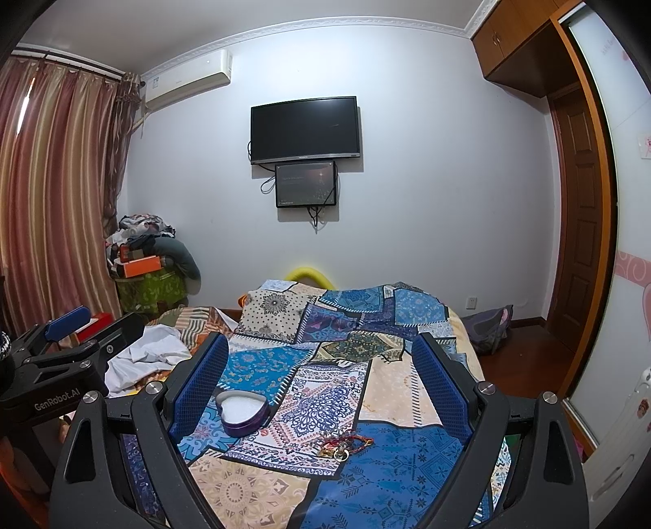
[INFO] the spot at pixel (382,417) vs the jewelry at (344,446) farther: spot at pixel (382,417)
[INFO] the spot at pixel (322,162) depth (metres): 1.51
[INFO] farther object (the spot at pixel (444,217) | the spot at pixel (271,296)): spot at pixel (444,217)
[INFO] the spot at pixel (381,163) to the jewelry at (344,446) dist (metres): 1.61
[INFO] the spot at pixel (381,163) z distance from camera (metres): 1.52
